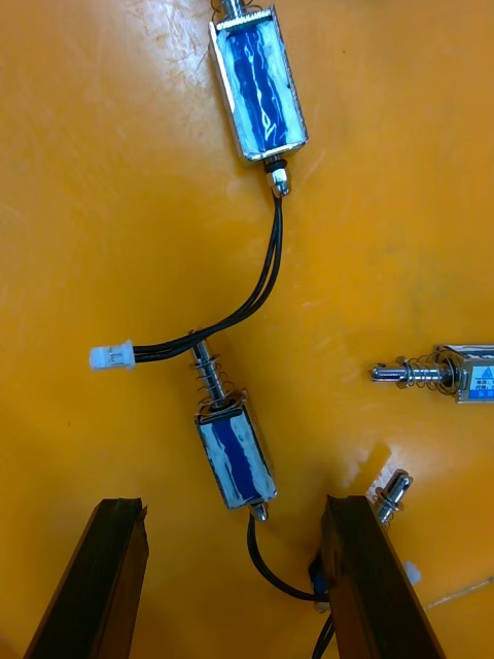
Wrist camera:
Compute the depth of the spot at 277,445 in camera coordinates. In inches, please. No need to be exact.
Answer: 5 inches
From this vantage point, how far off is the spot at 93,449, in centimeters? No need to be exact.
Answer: 13 centimeters
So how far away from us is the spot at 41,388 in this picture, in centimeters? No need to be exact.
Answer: 12 centimeters
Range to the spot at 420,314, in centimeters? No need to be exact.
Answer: 12 centimeters
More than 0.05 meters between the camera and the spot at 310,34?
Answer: Yes
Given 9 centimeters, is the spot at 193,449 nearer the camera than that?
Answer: No
